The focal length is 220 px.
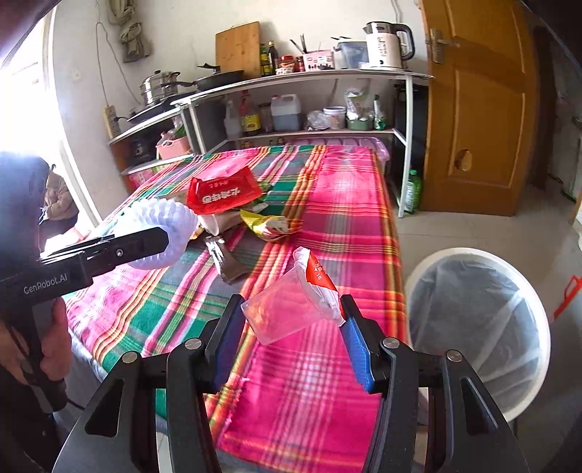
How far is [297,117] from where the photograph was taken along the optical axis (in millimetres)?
1083

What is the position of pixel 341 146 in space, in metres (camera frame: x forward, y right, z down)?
(0.475, 0.119, -0.229)

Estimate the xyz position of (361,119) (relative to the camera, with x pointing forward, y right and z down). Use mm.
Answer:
(1004, 380, -658)

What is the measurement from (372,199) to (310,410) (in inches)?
10.38

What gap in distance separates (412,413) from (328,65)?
1160 mm

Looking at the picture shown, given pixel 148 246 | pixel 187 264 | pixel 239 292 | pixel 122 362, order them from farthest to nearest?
1. pixel 187 264
2. pixel 239 292
3. pixel 148 246
4. pixel 122 362

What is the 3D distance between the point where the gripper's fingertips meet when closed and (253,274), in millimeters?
97

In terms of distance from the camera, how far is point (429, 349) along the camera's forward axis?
0.311m

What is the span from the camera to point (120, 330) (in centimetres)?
17.6

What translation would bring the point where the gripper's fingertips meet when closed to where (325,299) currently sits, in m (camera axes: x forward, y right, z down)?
(-0.035, 0.014, -0.013)

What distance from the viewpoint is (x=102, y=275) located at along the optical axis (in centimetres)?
24.7

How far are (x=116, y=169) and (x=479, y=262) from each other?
5.776 feet

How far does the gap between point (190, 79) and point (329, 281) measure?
1672mm

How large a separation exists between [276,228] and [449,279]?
0.255m

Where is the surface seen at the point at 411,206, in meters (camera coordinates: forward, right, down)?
(1.025, 0.628, -0.201)

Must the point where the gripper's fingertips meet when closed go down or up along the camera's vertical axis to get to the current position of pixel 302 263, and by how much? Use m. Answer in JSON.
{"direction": "up", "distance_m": 0.028}

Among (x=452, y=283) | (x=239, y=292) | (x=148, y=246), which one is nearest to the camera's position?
(x=148, y=246)

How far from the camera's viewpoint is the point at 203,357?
7.0 cm

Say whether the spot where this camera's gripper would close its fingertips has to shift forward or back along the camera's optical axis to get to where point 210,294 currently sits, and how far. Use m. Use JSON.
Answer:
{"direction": "forward", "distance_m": 0.075}

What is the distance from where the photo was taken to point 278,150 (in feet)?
1.673

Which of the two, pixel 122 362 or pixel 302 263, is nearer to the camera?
pixel 122 362

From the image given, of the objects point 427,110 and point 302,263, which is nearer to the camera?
point 302,263

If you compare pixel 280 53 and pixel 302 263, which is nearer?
pixel 302 263

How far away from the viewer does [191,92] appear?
978 mm

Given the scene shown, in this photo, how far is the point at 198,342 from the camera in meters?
0.074

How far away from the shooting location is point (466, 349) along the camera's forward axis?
269 mm

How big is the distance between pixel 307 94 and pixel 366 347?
1.392 meters
